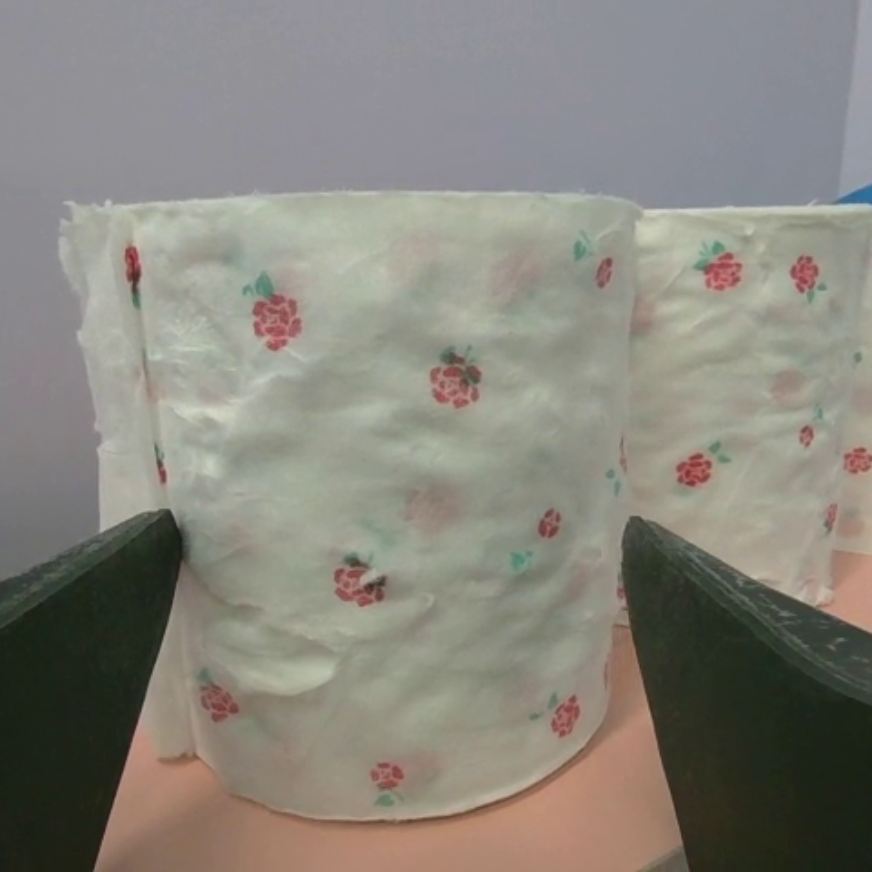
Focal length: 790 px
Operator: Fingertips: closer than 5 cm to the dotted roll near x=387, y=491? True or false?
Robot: true
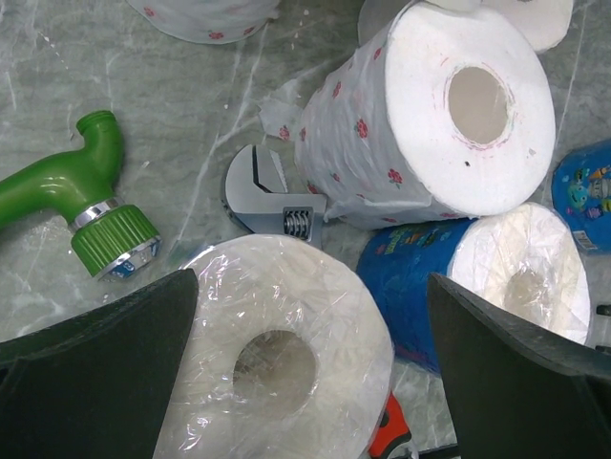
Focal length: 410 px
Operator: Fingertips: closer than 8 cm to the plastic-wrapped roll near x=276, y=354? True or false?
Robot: true
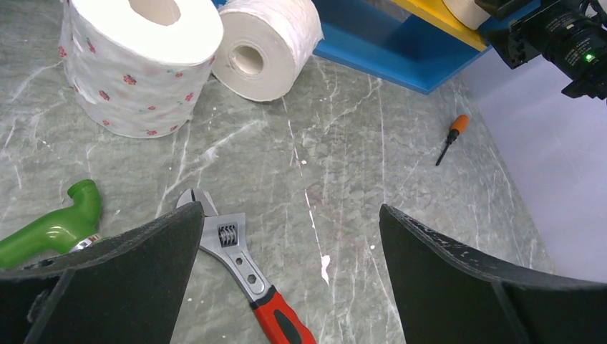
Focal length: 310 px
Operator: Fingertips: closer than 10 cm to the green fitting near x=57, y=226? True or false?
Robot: false
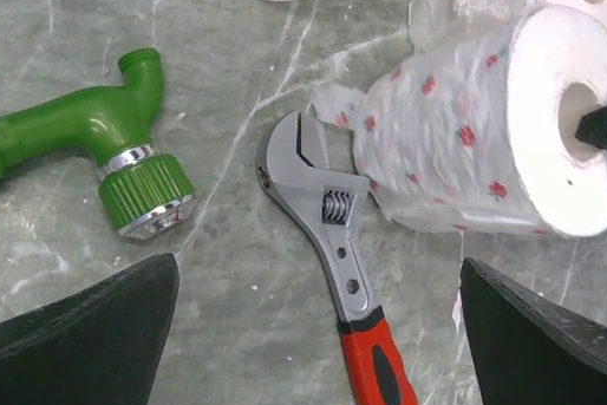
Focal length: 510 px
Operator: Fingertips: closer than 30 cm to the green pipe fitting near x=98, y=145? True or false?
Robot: true
